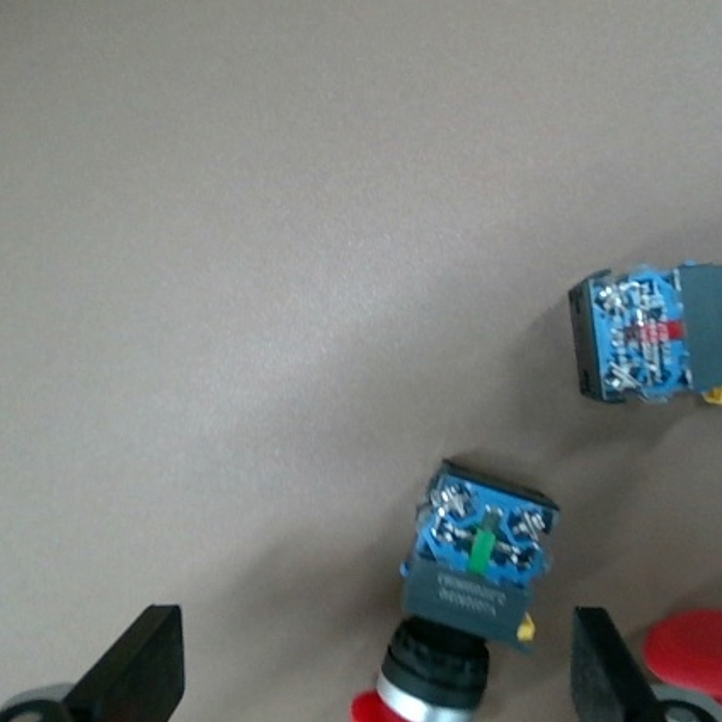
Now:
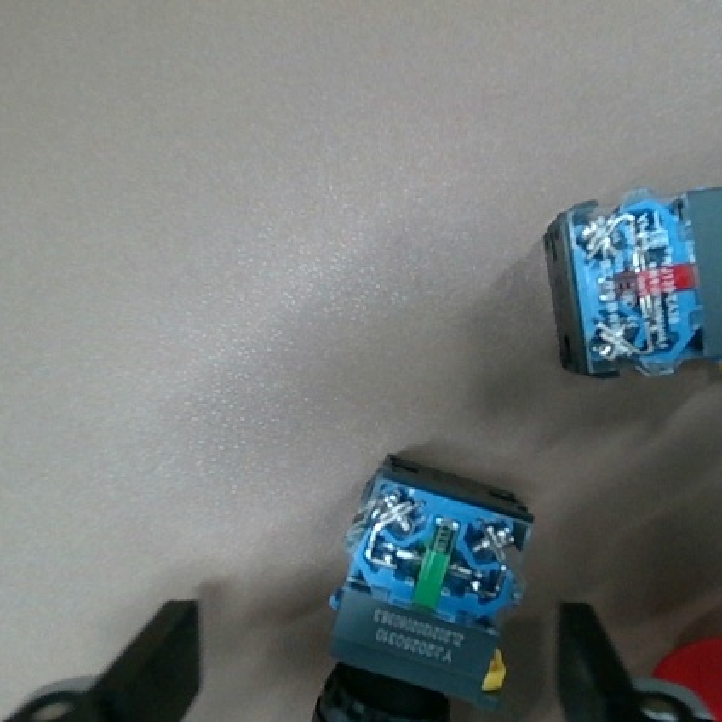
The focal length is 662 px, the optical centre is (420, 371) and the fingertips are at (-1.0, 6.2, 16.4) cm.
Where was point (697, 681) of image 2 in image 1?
[685, 645]
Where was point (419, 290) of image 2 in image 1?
[470, 330]
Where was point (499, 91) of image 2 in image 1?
[535, 176]
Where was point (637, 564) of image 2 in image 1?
[638, 548]
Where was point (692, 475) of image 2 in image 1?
[681, 480]
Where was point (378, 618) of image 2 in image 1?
[441, 581]
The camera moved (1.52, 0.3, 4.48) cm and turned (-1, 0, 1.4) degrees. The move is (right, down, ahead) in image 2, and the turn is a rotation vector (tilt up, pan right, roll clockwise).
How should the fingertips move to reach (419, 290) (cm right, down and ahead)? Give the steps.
In image 1: (470, 330)
Lens distortion: small
With the camera's turn undone = (470, 330) rotated by (1, 0, -1.4) degrees = (469, 317)
Shift in x = 469 − 419 = 50 px
Pixels from centre = 469 − 420 = 49 px
Depth = (focal length × move right − pixels from centre × move ahead) / shift = (662 × 1.52 − 49 × 4.48) / 50 = (1006.24 − 219.52) / 50 = 786.72 / 50 = 15.7 cm
Right of the camera = (x − centre x) × depth / focal length = (419 − 420) × 15.7 / 662 = 0.0 cm
Down from the camera = (y − centre y) × depth / focal length = (290 − 371) × 15.7 / 662 = -1.9 cm
From the fingertips = (right, down, depth) − fingertips = (0.0, -1.9, 15.7) − (-1.0, 6.2, 16.4) = (1.0, -8.1, -0.7) cm
Between the fingers? no
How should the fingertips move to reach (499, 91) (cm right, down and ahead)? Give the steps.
In image 1: (535, 176)
Lens distortion: small
With the camera's turn undone = (535, 176) rotated by (1, 0, -1.4) degrees = (531, 161)
Shift in y = 161 − 91 = 70 px
Pixels from centre = 161 − 371 = -210 px
Depth = (focal length × move down − pixels from centre × move ahead) / shift = (662 × 0.3 − (-210) × 4.48) / 70 = (198.6 − (-940.8)) / 70 = 1139.4 / 70 = 16.3 cm
Right of the camera = (x − centre x) × depth / focal length = (499 − 420) × 16.3 / 662 = 1.9 cm
Down from the camera = (y − centre y) × depth / focal length = (91 − 371) × 16.3 / 662 = -6.9 cm
From the fingertips = (right, down, depth) − fingertips = (1.9, -6.9, 16.3) − (-1.0, 6.2, 16.4) = (2.9, -13.1, -0.1) cm
Between the fingers? no
